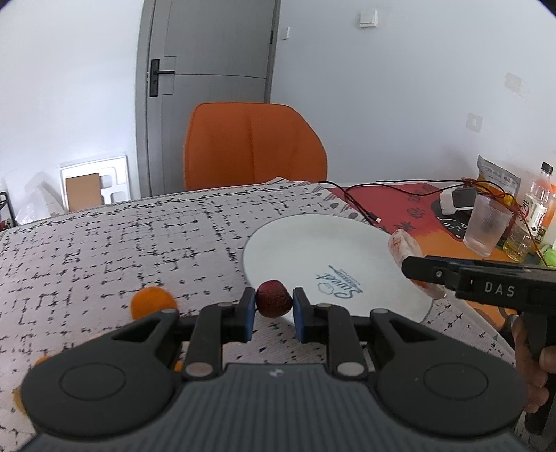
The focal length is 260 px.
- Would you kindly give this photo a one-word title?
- Tabletop
- What margin of depth does pixel column 483, row 239 have over the round orange fruit at column 150, row 303?
- 7.6in
- the depth at the round white plate at column 299, row 243?
- 12.7in
- Report the depth value at the desk at column 121, row 236.
- 12.5in
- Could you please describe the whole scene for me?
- A black gripper reaches over a speckled tabletop, with a small dark red item at its tips and a white dish just beyond. Orange round items sit on the left, while another black gripper comes in from the right near some cables and a bottle. An orange chair and a grey door stand in the background.
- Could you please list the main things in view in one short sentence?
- A speckled tabletop, a round white dish, a dark red item at a black gripper, some orange round items, an orange chair, a grey door, cables and a clear bottle are in view.
